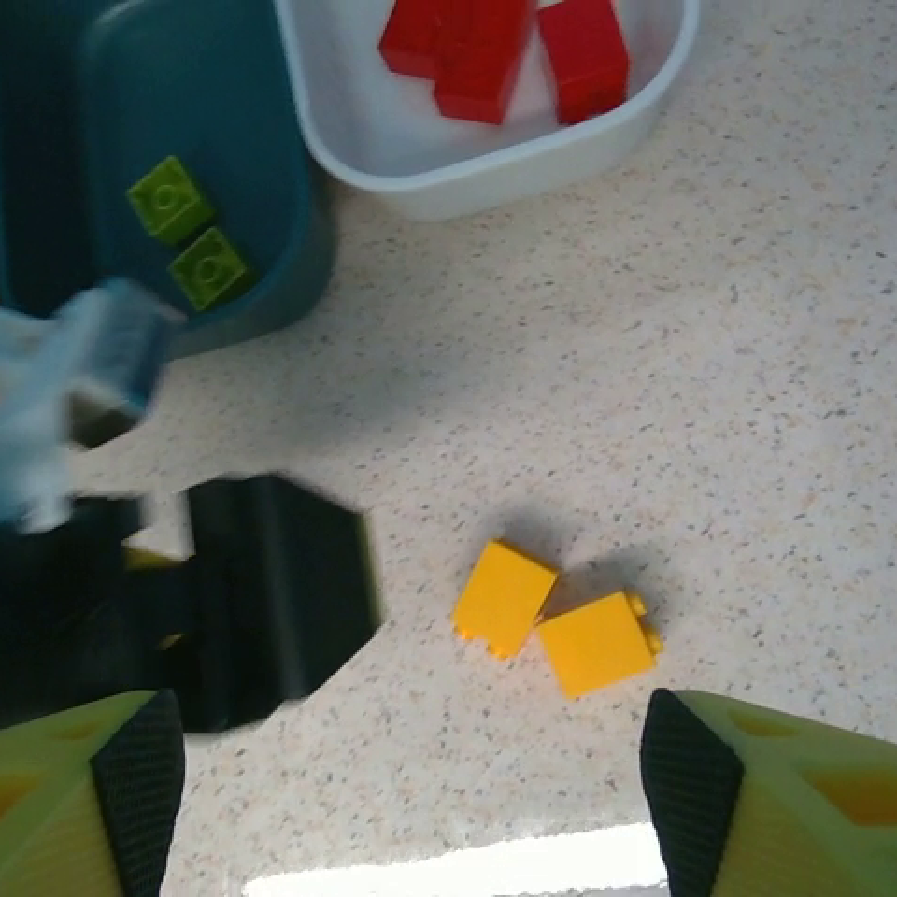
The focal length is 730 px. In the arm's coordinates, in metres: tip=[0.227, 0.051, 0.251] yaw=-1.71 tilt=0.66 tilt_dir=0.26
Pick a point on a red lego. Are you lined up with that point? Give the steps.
Red lego: pixel (591, 75)
Where the gripper would land, going straight down: (562, 613)
Error right in the picture: about 0.022 m
Error up in the picture: about 0.226 m
Picture right, in the arm's axes = (cos(yaw), sin(yaw)) = (cos(-1.71), sin(-1.71)) = (-0.139, -0.990)
Picture up, in the arm's axes = (-sin(yaw), cos(yaw)) = (0.990, -0.139)
Move = error right * picture right + error up * picture up = 0.022 * (-0.139, -0.990) + 0.226 * (0.990, -0.139) = (0.221, -0.053) m
New position = tip + move = (0.227, 0.051) + (0.221, -0.053) = (0.448, -0.002) m
Distance to move = sqrt(0.221^2 + (-0.053)^2) = 0.227 m
Lined up (within 0.02 m)? 0.227 >= 0.02, so no
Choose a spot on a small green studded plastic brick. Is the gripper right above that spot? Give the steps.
Small green studded plastic brick: pixel (167, 200)
Where the gripper would land, going straight down: (562, 613)
Error right in the picture: about -0.197 m
Error up in the picture: about 0.210 m
Picture right, in the arm's axes = (cos(yaw), sin(yaw)) = (cos(-1.71), sin(-1.71)) = (-0.139, -0.990)
Picture up, in the arm's axes = (-sin(yaw), cos(yaw)) = (0.990, -0.139)
Move = error right * picture right + error up * picture up = -0.197 * (-0.139, -0.990) + 0.210 * (0.990, -0.139) = (0.235, 0.166) m
New position = tip + move = (0.227, 0.051) + (0.235, 0.166) = (0.462, 0.217) m
Distance to move = sqrt(0.235^2 + 0.166^2) = 0.288 m
Lined up (within 0.02 m)? 0.288 >= 0.02, so no
